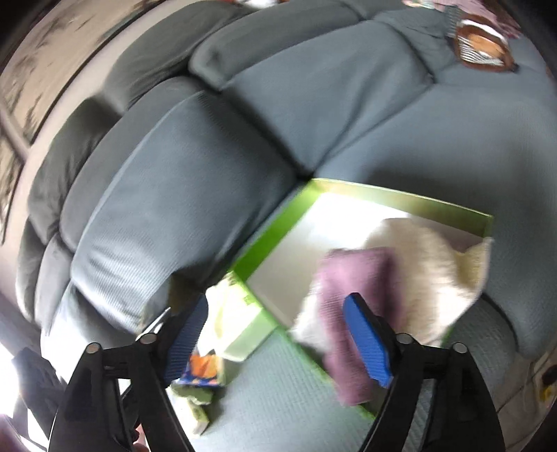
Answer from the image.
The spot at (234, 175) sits 45 centimetres from the camera.
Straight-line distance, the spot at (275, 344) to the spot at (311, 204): 23 centimetres.
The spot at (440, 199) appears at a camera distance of 26 centimetres.
